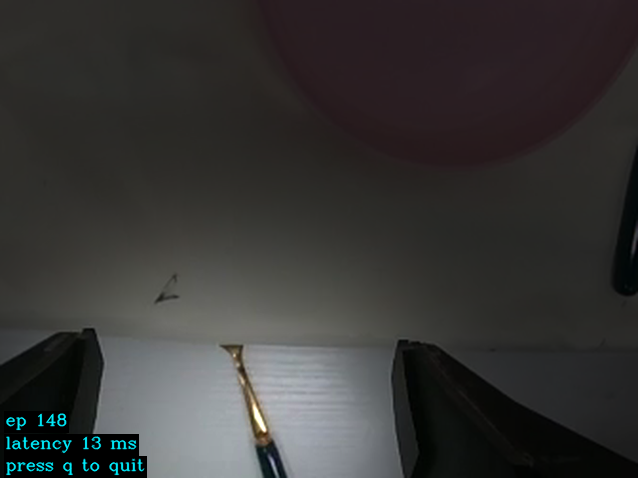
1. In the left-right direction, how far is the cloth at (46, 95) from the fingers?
left 8.8 cm
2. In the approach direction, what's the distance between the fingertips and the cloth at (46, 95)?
16.8 cm
